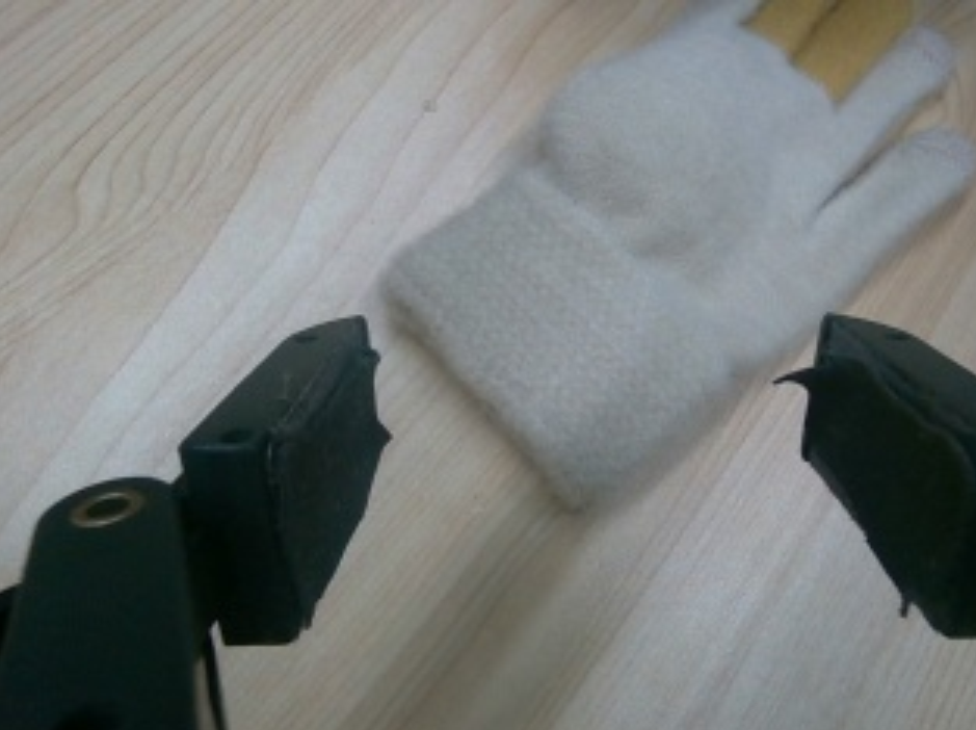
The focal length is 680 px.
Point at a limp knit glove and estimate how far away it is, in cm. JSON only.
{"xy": [647, 260], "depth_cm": 17.3}
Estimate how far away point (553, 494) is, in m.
0.16
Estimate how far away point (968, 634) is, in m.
0.08
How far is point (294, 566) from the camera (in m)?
0.07
